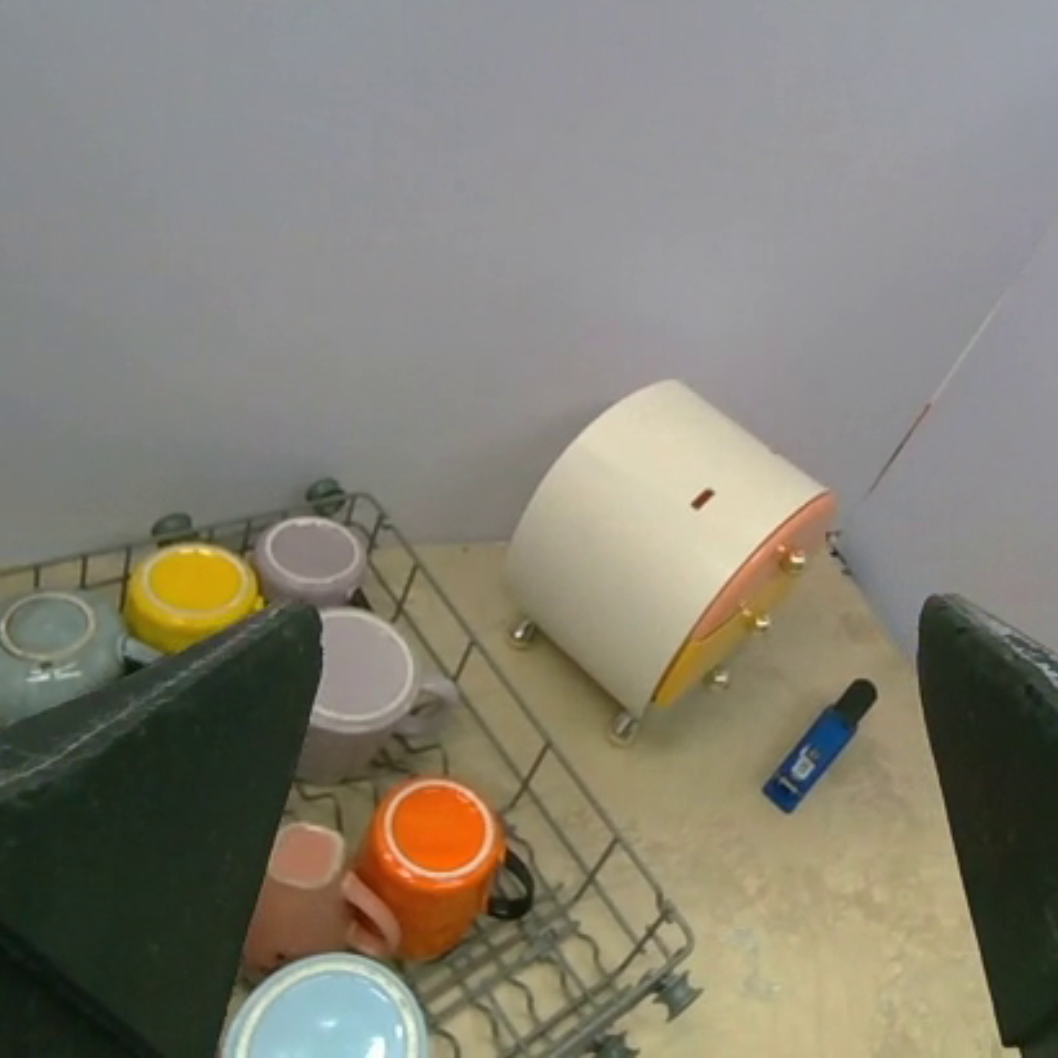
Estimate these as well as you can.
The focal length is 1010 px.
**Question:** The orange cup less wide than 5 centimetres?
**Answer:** no

